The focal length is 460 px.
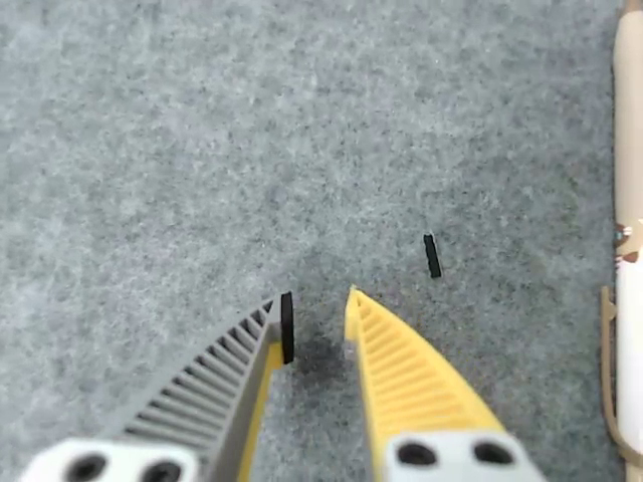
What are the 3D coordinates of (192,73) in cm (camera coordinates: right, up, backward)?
(-3.6, 4.9, -13.8)

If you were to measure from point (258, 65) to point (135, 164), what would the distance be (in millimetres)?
47

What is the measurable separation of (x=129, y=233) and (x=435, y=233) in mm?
90

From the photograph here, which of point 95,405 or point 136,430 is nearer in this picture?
point 136,430

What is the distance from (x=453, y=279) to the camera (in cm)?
13.4

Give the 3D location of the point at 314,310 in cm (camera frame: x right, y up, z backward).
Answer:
(0.1, -2.2, -13.3)

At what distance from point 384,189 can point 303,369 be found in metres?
0.058

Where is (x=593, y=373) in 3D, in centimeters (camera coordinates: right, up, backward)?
(8.2, -4.0, -13.2)

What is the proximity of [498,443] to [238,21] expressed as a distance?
129 millimetres

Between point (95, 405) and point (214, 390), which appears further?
point (95, 405)

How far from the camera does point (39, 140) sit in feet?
0.448

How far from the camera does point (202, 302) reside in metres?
0.133

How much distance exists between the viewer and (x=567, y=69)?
0.455 feet

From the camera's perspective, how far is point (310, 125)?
0.450 feet

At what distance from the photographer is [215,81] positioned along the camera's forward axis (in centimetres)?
13.8

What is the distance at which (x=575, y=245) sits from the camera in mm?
135

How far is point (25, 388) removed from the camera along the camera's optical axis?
0.426ft

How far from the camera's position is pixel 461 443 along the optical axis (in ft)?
0.244

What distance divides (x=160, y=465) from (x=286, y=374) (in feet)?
0.217

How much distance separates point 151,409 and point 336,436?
0.065 metres
